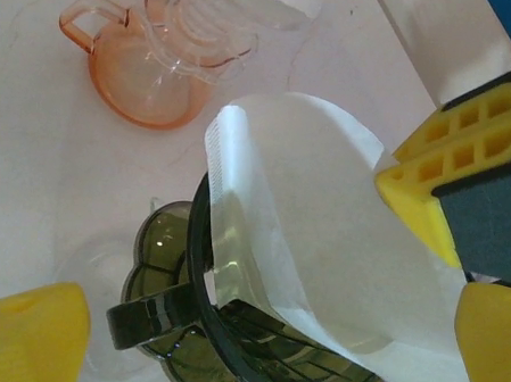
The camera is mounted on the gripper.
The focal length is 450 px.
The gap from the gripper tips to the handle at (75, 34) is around 0.286 metres.
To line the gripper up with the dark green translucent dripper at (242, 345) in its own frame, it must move 0.058 metres down.
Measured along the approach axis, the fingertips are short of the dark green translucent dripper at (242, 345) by 0.038 metres.
